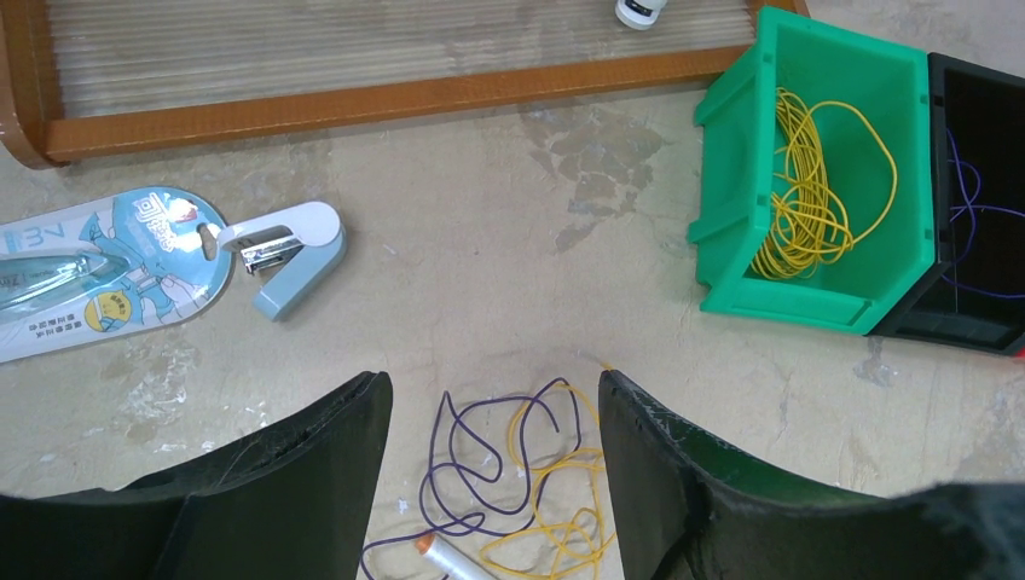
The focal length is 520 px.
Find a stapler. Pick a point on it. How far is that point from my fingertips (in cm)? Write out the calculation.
Where the fingertips would meet: pixel (492, 383), depth: about 14.8 cm
Stapler: pixel (293, 236), depth: about 28.9 cm
Ahead = object depth - fingertip depth = 28.9 - 14.8 = 14.1 cm
Right of the fingertips: about -11.9 cm
Down from the fingertips: about -5.8 cm
Straight-line distance = sqrt(ahead^2 + right^2 + down^2) = sqrt(14.1^2 + (-11.9)^2 + (-5.8)^2) = 19.3 cm
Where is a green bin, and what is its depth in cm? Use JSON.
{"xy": [834, 65], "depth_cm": 33.7}
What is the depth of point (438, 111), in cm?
32.2
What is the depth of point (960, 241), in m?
0.396
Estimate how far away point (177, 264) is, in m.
0.291
